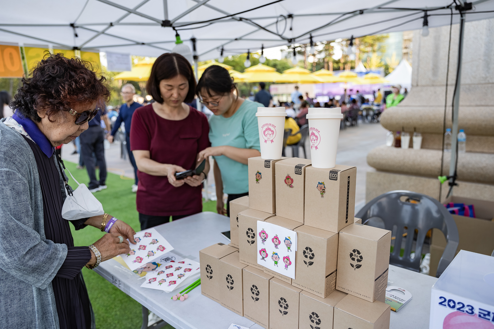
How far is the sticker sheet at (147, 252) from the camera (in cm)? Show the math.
Endpoints: (122, 258), (163, 236)
Physical size ~ 22.1 cm
Apparent size = sqrt((163 - 122)**2 + (258 - 236)**2) = 47 px
Focal length ~ 310 px
Distance = focal length * physical size / apparent size = 310 * 22.1 / 47 = 145.8 cm
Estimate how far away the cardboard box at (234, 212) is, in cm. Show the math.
Endpoints: (238, 197), (238, 248)
Physical size ~ 20.9 cm
Apparent size = 248 - 197 = 51 px
Distance = focal length * physical size / apparent size = 310 * 20.9 / 51 = 127.0 cm
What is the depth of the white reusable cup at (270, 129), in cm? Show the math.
Endpoints: (270, 107), (270, 159)
Physical size ~ 19.2 cm
Apparent size = 159 - 107 = 52 px
Distance = focal length * physical size / apparent size = 310 * 19.2 / 52 = 114.5 cm
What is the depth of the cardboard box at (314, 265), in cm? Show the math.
Endpoints: (316, 228), (313, 294)
Physical size ~ 20.1 cm
Apparent size = sqrt((316 - 313)**2 + (294 - 228)**2) = 66 px
Distance = focal length * physical size / apparent size = 310 * 20.1 / 66 = 94.4 cm
